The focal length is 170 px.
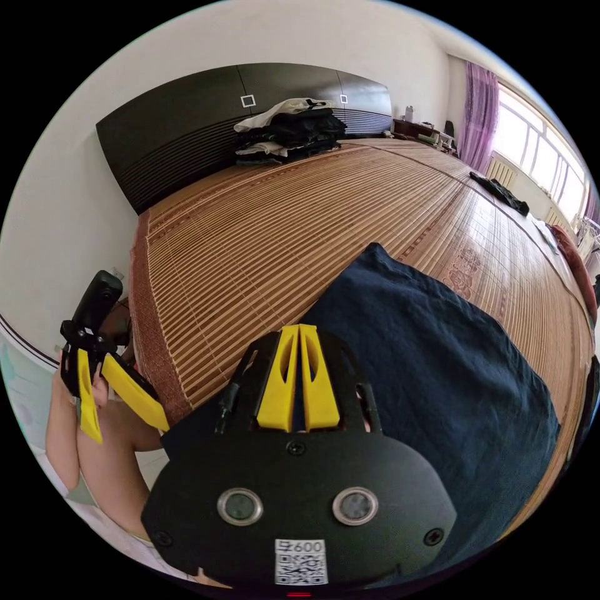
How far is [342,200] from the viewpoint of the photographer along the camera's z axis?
1.200ft

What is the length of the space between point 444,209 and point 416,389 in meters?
0.488

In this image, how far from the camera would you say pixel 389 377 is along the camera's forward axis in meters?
0.170

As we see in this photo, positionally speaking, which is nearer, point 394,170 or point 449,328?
point 449,328

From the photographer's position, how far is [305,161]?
0.548 metres

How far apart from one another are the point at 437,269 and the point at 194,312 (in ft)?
1.345

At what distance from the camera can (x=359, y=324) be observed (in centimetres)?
20.5

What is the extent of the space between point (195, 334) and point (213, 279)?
9.9 cm

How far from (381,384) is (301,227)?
0.297 meters

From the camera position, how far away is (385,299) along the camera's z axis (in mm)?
217

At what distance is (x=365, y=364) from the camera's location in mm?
181

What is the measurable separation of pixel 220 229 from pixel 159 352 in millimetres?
280

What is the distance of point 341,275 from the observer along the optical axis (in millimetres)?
242

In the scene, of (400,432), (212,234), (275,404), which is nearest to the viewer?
(275,404)

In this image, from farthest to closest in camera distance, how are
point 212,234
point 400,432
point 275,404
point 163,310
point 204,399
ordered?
point 212,234 > point 163,310 > point 204,399 > point 400,432 > point 275,404

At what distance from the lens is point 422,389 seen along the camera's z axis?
0.512ft

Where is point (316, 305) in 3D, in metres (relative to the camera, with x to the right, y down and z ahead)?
(0.021, -0.003, 0.224)

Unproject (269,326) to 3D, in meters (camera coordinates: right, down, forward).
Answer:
(-0.039, 0.024, 0.222)

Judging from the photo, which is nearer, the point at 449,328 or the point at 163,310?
the point at 449,328

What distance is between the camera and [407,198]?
14.45 inches

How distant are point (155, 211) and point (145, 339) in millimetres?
662

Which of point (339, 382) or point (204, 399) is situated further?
point (204, 399)

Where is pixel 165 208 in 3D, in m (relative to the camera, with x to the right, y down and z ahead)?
(-0.532, -0.394, 0.508)
